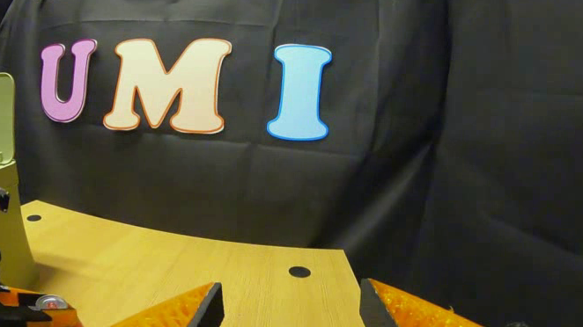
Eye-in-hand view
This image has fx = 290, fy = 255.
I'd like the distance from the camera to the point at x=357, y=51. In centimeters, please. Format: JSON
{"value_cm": 74.1}
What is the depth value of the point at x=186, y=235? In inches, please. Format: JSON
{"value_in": 31.0}
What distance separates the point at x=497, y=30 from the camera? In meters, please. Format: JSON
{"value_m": 0.540}
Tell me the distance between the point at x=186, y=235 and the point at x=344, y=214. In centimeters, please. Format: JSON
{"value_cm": 49.5}
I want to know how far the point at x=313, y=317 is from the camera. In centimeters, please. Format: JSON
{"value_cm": 48.9}
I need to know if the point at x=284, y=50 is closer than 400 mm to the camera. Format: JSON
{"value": false}
